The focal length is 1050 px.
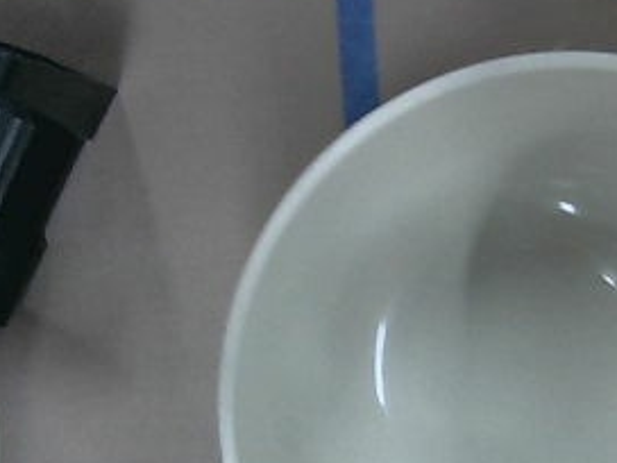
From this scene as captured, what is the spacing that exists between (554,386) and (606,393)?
15 mm

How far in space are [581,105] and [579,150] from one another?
0.099 feet

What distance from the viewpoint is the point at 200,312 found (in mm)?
294

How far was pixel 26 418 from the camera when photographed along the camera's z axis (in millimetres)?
298

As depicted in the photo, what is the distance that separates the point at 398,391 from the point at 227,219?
67 millimetres

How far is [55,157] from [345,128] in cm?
7.7

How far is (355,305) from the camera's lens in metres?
0.28

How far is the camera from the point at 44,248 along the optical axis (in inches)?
11.56

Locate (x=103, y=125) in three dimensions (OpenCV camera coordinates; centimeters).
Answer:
(-5.5, -2.8, 29.3)

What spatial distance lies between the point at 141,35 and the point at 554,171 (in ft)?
0.38

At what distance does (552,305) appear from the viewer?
0.29m

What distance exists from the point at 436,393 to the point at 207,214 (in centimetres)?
8.0

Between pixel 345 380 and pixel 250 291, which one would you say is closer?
pixel 250 291

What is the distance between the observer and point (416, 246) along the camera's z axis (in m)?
0.28

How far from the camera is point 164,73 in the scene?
0.29 m

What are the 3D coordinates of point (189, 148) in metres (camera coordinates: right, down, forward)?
(-0.032, -0.022, 0.292)

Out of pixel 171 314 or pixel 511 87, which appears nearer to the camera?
pixel 511 87

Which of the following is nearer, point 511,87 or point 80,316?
point 511,87

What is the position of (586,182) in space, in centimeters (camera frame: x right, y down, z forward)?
(7.4, -1.3, 27.9)

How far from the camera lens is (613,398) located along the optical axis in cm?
28.8

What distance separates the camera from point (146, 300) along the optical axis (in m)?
0.29
